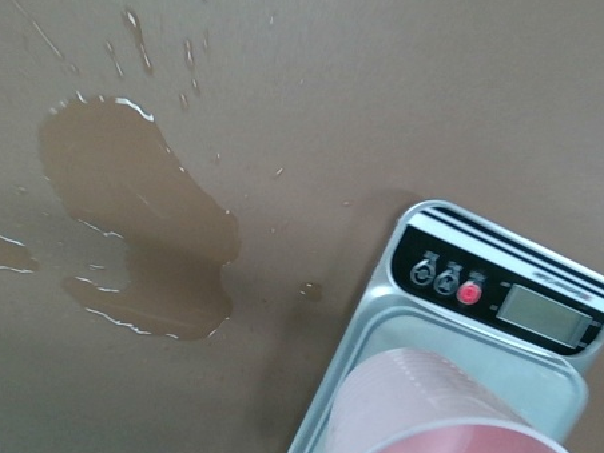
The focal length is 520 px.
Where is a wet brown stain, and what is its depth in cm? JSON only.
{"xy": [114, 171], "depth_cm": 24.5}
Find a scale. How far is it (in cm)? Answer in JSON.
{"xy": [464, 290], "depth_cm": 27.4}
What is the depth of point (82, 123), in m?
0.23
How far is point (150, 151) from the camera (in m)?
0.24
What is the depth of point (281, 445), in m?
0.32
